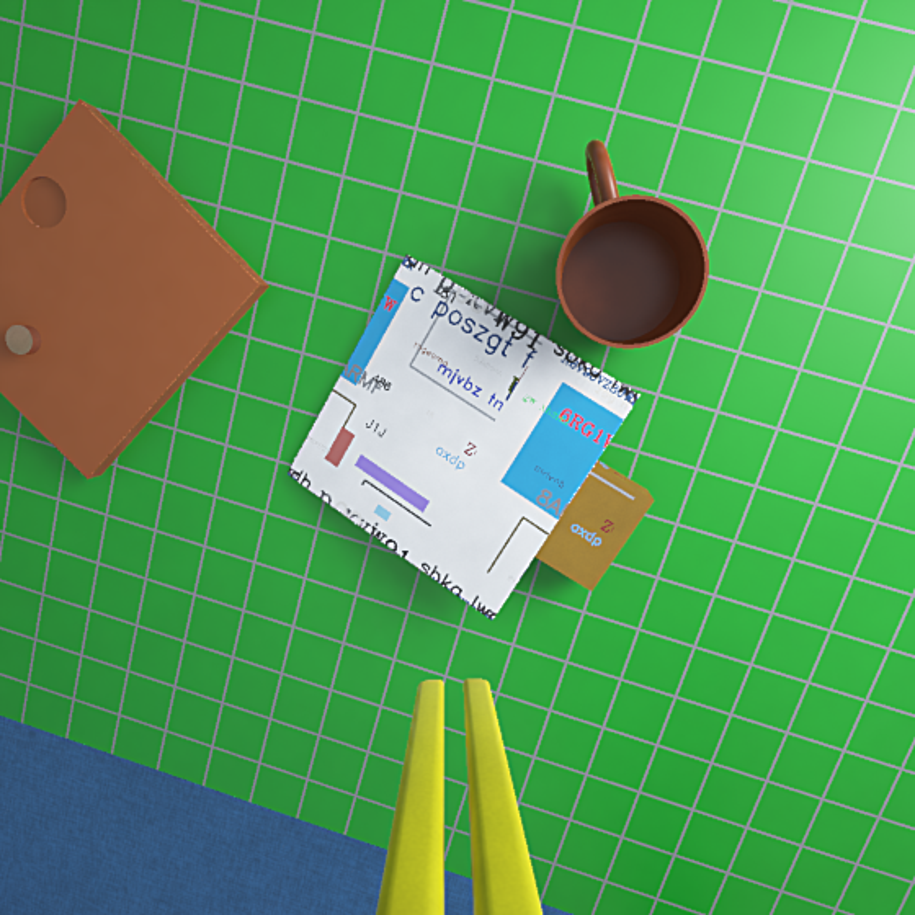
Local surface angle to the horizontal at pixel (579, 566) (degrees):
0
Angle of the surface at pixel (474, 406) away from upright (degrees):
79
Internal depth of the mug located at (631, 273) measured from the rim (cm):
5.9
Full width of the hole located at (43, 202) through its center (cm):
3.3
